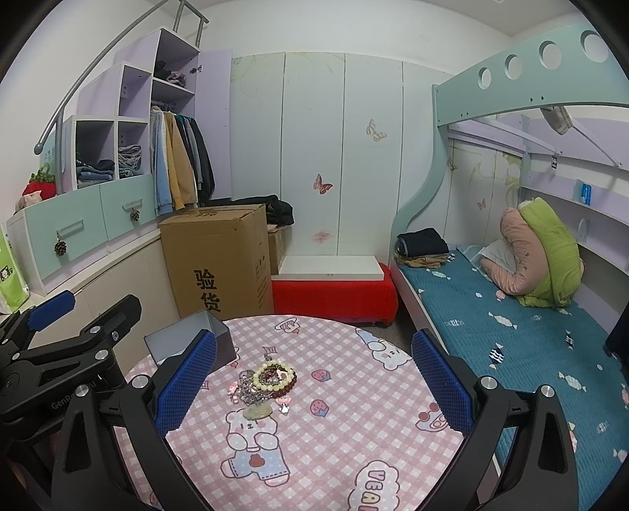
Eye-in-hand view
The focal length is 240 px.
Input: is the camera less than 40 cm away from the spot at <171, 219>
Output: no
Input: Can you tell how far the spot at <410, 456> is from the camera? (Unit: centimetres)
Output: about 22.2 cm
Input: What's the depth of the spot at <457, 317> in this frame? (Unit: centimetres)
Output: about 94.8 cm
